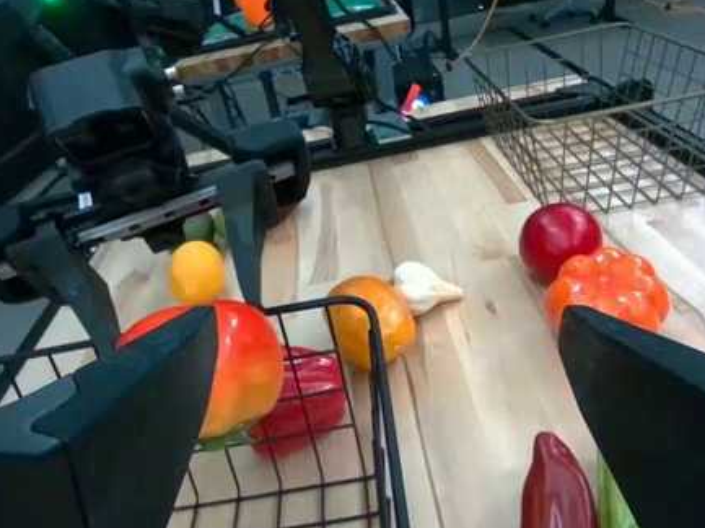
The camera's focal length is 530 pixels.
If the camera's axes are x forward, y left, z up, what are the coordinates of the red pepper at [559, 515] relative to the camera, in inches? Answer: (10.4, -4.1, -5.4)
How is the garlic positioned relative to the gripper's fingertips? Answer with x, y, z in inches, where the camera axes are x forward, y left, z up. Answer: (13.2, -2.0, -0.9)
